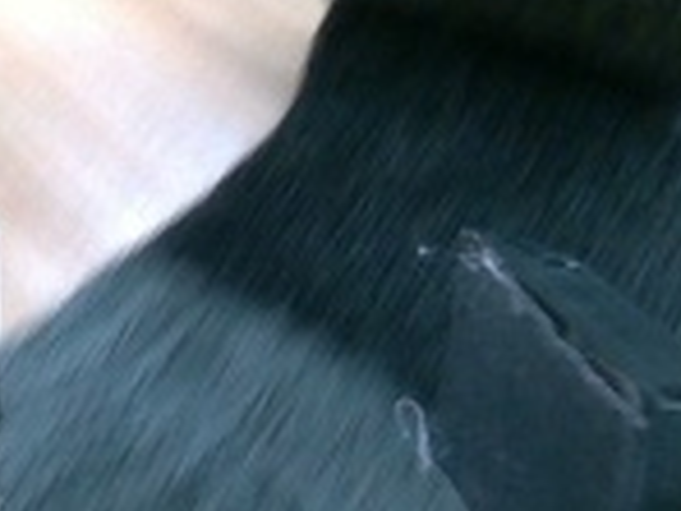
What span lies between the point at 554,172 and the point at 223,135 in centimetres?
6.8

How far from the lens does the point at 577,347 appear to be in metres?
0.086

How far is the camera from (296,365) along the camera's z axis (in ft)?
0.564

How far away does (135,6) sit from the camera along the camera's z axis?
9.40 inches

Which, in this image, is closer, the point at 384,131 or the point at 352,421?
the point at 352,421

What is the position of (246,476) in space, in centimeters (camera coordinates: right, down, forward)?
(-1.5, 3.5, 15.8)

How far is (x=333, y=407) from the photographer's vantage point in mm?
168

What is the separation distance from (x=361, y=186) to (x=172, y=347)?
0.048m

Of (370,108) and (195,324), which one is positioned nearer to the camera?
(195,324)

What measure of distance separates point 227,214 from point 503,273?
100 millimetres

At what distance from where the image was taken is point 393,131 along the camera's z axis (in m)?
0.198

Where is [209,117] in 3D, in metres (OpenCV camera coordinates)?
(-0.029, -0.030, 0.219)

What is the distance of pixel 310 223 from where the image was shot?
18.9 cm

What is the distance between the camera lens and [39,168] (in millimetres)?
205

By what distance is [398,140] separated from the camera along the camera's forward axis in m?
0.198

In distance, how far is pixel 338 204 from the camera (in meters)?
0.191

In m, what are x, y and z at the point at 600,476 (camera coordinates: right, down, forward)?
(0.019, 0.017, 0.081)

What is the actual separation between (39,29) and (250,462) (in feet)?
0.412

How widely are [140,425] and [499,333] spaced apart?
8.0cm

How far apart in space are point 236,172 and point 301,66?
1.70 inches

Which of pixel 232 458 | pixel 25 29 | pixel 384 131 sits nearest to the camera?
pixel 232 458

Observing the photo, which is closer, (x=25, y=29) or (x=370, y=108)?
(x=370, y=108)

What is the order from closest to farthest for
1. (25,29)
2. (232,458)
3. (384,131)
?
(232,458), (384,131), (25,29)
